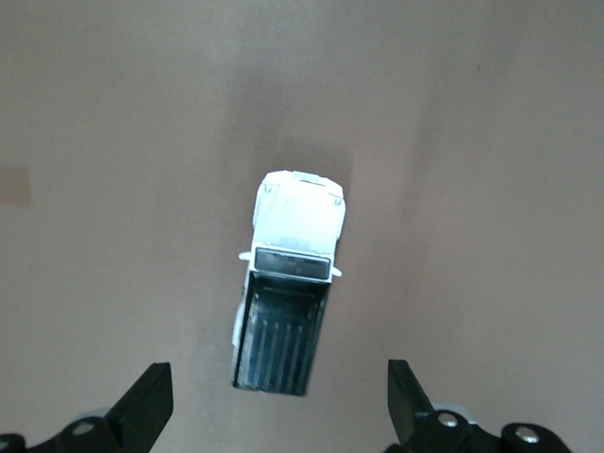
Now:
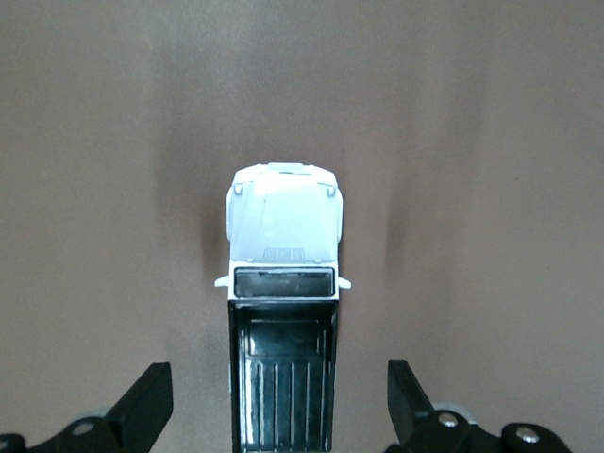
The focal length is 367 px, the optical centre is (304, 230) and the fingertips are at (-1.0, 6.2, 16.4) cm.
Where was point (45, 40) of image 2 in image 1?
[135, 46]
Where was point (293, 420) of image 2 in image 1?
[282, 368]
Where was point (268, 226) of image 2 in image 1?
[286, 220]
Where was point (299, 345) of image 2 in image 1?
[295, 311]
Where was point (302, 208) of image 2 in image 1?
[314, 210]
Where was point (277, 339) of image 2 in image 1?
[281, 304]
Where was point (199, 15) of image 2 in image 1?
[257, 46]
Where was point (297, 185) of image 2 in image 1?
[313, 192]
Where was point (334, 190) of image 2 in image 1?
[340, 200]
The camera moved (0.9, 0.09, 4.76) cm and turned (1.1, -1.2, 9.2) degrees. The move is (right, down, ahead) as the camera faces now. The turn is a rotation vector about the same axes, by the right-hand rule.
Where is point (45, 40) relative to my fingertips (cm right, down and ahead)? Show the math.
In image 1: (135, 46)
Lens distortion: small
Corrected for the turn = (135, 46) rotated by (-1.1, 1.2, -9.2) degrees = (120, 85)
Shift in x = 120 - 45 = 75 px
Pixels from centre = 120 - 304 = -184 px
Depth = (focal length * move right - pixels from centre * move ahead) / shift = (367 * 0.9 - (-184) * 4.76) / 75 = (330.3 - (-875.84)) / 75 = 1206.14 / 75 = 16.1 cm
Right of the camera: about -11.5 cm
Down from the camera: about -8.4 cm
From the fingertips = (right, down, depth) - fingertips = (-11.5, -8.4, 16.1) - (-1.0, 6.2, 16.4) = (-10.5, -14.6, -0.3) cm
If I closed now, would that point be between the fingertips? no
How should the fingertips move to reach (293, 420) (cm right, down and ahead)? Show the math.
In image 1: (282, 368)
Lens distortion: small
Corrected for the turn = (282, 368) rotated by (-1.1, 1.2, -9.2) degrees = (313, 377)
Shift in y = 377 - 420 = -43 px
Pixels from centre = 377 - 230 = 147 px
Depth = (focal length * move down - pixels from centre * move ahead) / shift = (367 * 0.09 - 147 * 4.76) / (-43) = (33.03 - 699.72) / (-43) = -666.69 / (-43) = 15.5 cm
Right of the camera = (x - centre x) * depth / focal length = (293 - 304) * 15.5 / 367 = -0.5 cm
Down from the camera = (y - centre y) * depth / focal length = (420 - 230) * 15.5 / 367 = 8.0 cm
From the fingertips = (right, down, depth) - fingertips = (-0.5, 8.0, 15.5) - (-1.0, 6.2, 16.4) = (0.5, 1.8, -0.9) cm
If I closed now, would that point be between the fingertips? maybe
